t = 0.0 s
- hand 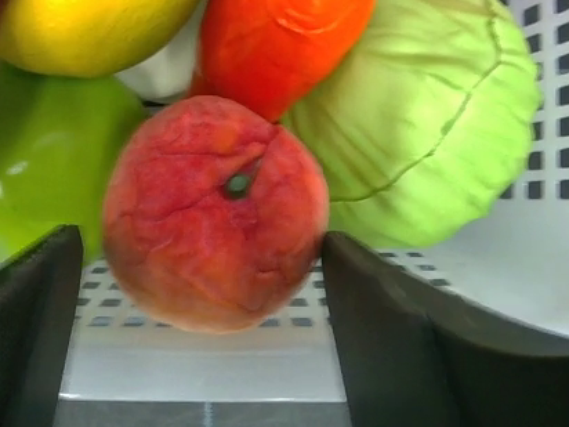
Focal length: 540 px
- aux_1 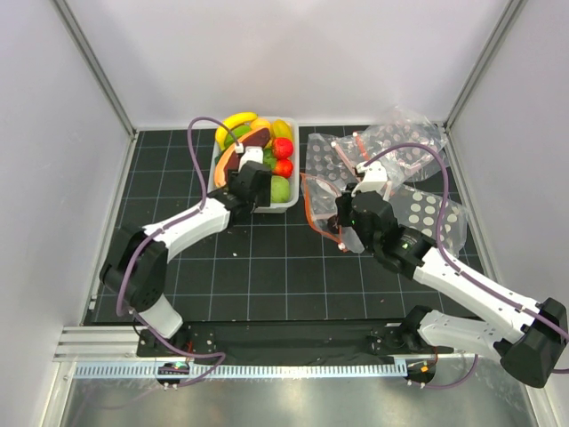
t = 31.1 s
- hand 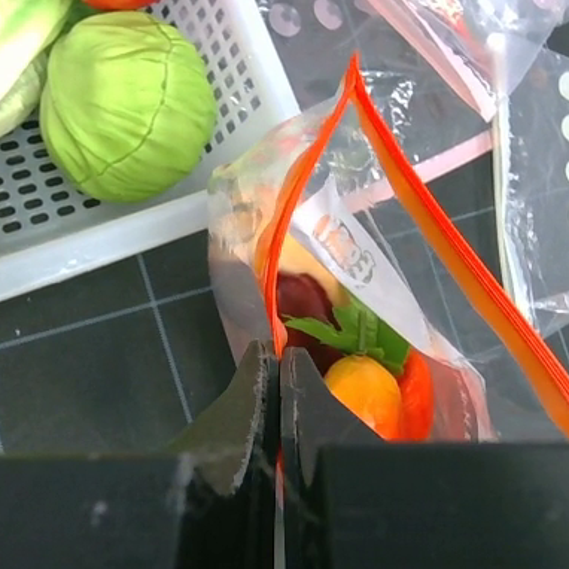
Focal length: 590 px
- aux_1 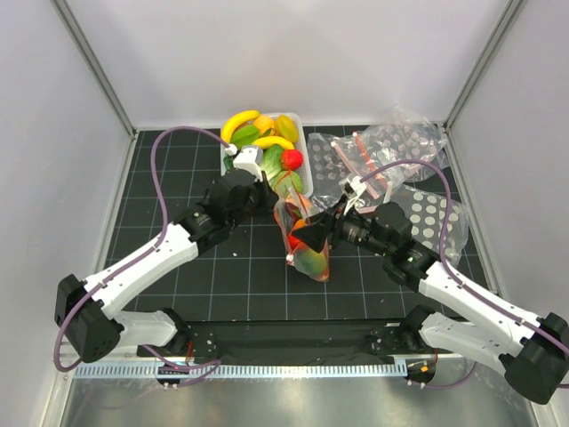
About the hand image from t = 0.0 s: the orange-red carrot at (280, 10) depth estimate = 13.9 centimetres
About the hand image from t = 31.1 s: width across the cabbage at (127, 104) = 9.0 centimetres
